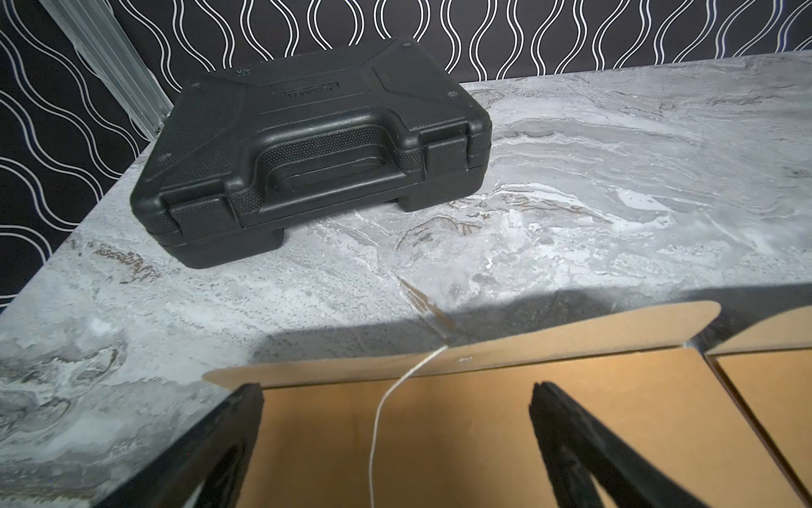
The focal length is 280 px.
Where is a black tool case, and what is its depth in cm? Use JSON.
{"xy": [294, 140], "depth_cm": 19.3}
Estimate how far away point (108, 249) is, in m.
0.223
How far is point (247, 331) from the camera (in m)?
0.172
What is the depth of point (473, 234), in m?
0.207
